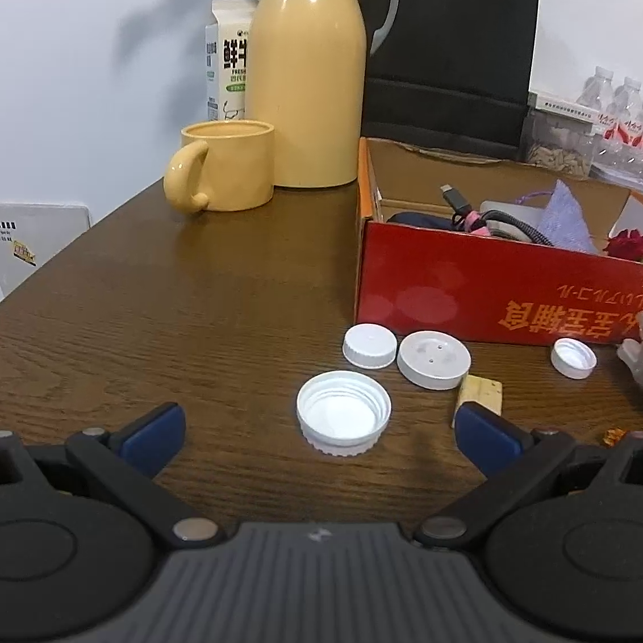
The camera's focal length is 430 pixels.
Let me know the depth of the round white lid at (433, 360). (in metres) 0.218 m
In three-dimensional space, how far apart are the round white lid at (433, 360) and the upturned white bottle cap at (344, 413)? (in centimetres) 6.7 cm
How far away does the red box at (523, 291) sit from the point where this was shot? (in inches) 8.7 in
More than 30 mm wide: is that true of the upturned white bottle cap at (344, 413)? yep
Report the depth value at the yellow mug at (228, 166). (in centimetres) 37.9 cm
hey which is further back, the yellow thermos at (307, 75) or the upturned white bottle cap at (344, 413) the yellow thermos
